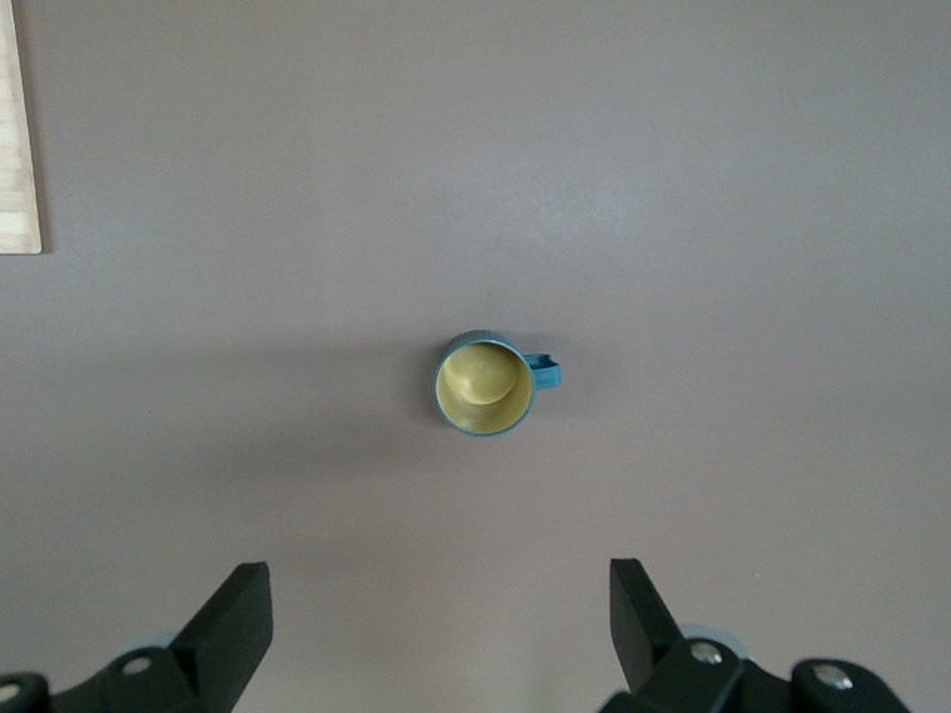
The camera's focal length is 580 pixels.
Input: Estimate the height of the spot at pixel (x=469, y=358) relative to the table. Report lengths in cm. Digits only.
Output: 1.5
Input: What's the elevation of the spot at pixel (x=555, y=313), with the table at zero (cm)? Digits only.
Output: 0.0
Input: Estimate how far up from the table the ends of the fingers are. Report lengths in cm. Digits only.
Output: 39.6
